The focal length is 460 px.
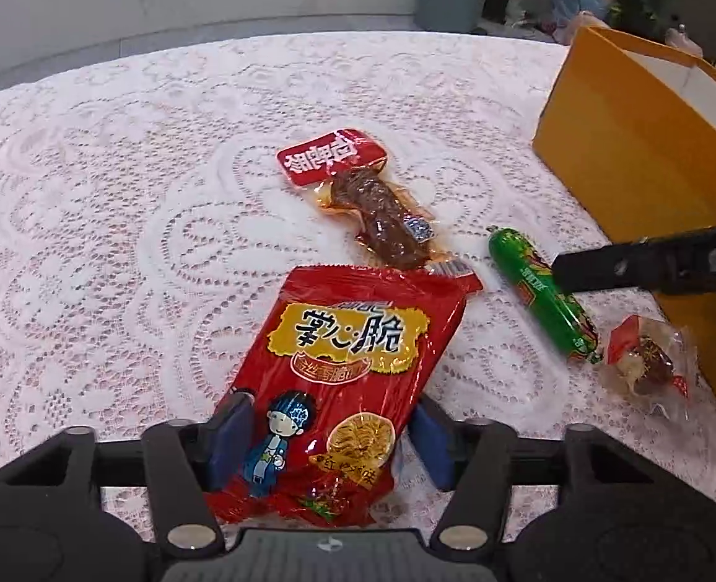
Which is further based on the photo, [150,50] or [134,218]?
[150,50]

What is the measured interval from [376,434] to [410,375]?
0.068 ft

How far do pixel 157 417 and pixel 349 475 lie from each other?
0.324 feet

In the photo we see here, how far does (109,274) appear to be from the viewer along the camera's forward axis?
0.22 m

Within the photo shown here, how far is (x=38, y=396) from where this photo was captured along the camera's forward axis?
173 millimetres

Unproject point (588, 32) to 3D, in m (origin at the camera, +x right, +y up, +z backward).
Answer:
(0.158, 0.173, -0.250)

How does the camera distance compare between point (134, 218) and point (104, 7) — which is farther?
point (104, 7)

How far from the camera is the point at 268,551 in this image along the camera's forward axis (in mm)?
57

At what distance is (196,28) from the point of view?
4.238ft

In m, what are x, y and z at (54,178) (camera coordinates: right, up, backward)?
(-0.201, 0.076, -0.256)

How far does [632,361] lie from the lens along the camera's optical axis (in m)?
0.21

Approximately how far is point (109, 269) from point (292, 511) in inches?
6.42

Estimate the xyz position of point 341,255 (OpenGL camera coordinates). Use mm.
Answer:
(-9, 19, -247)

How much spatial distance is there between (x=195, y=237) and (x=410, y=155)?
0.517 ft

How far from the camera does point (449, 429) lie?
117 mm

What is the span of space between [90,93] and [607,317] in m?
0.42

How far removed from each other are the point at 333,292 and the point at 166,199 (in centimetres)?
15.3

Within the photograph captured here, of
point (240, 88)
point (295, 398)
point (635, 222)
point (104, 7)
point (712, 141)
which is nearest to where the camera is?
point (295, 398)

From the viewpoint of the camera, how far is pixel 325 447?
0.423 feet

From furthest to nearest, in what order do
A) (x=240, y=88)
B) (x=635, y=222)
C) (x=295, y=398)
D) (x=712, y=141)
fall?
(x=240, y=88) > (x=635, y=222) > (x=712, y=141) > (x=295, y=398)

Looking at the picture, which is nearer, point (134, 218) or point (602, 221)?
point (134, 218)

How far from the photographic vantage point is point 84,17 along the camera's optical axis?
3.533 feet

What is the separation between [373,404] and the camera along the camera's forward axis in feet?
0.44
